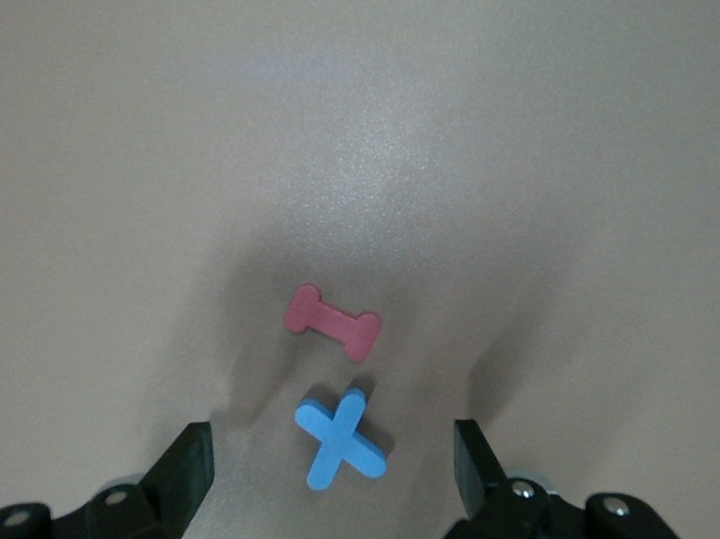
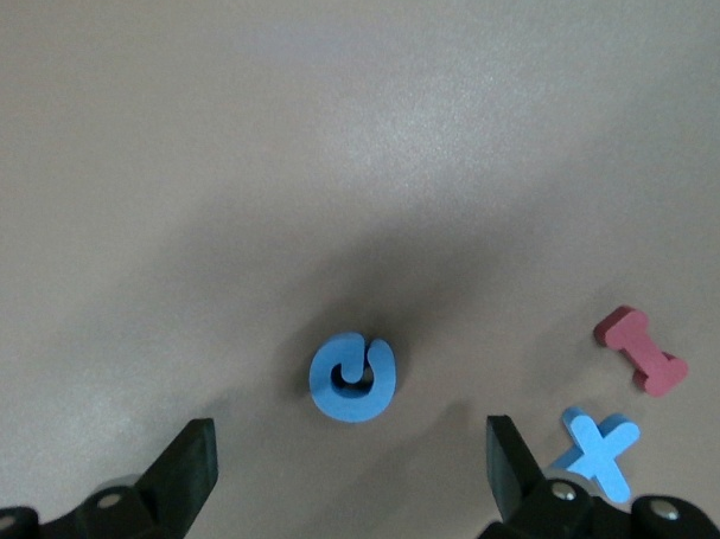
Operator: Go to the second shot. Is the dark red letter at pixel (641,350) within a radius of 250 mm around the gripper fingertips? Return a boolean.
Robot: True
